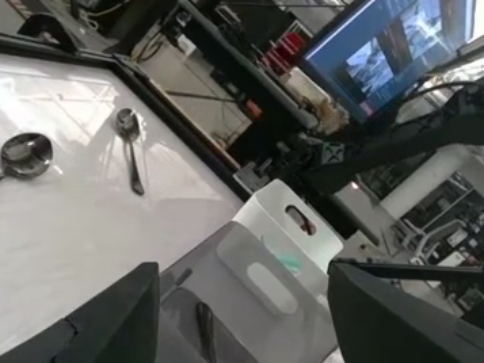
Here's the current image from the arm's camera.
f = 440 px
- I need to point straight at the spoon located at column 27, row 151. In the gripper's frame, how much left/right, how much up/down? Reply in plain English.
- The alignment correction needed for the spoon located at column 27, row 151 in the end effector's frame is 16.1 centimetres to the left and 2.8 centimetres down.
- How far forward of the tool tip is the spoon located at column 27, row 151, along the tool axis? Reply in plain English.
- Along the gripper's pointing direction, the spoon located at column 27, row 151 lies ahead of the fingertips by 26.3 centimetres.
